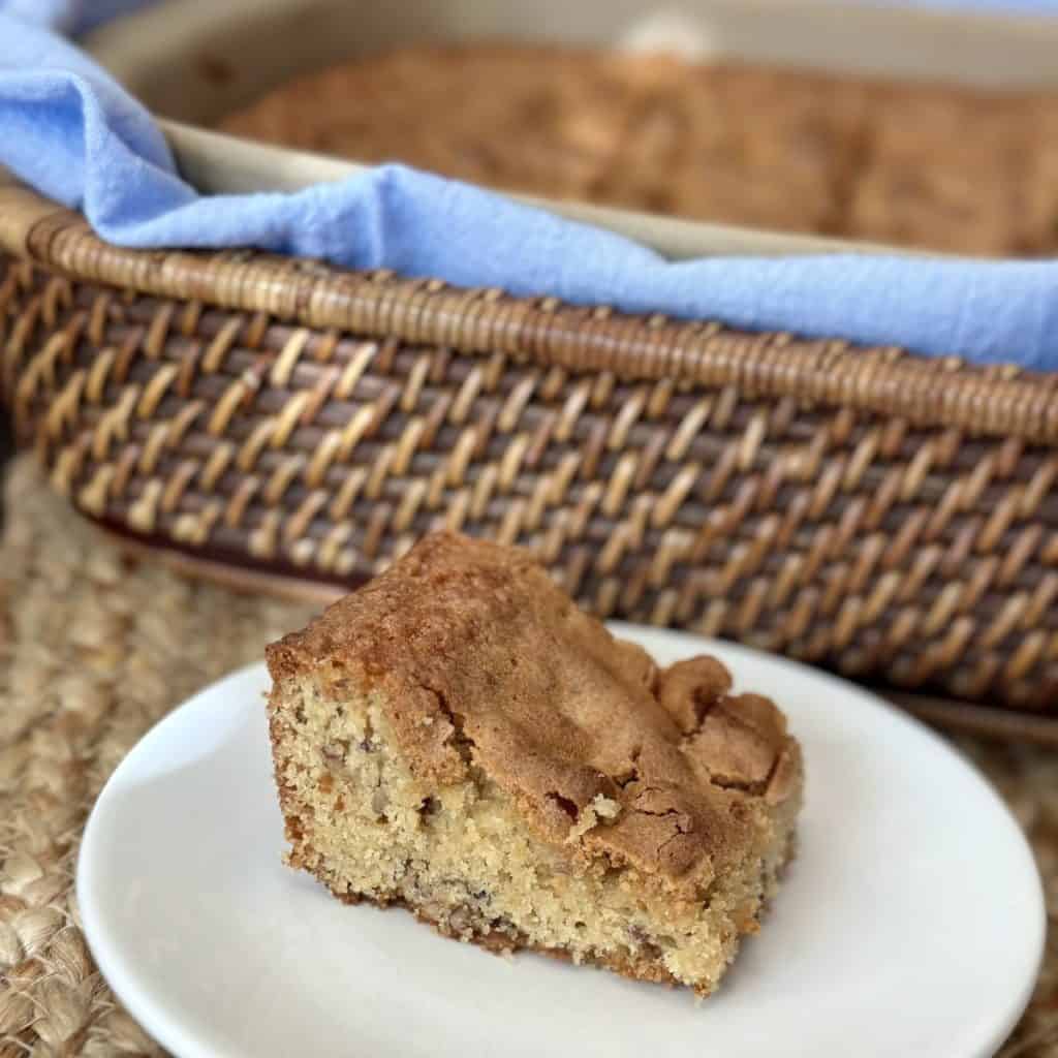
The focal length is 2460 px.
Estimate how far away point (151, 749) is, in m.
0.369
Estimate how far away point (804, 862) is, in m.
0.368
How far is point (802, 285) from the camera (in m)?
0.395
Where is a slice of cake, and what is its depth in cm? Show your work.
Position in the image: (530, 768)
Edge pixels: (268, 658), (776, 878)
Size in the image = √((776 - 268)² + (878 - 658)²) = 554 px
True size ≈ 7.8 cm
Depth = focal length · true size / size in the image = 2460 · 7.8 / 554 = 34.6 cm
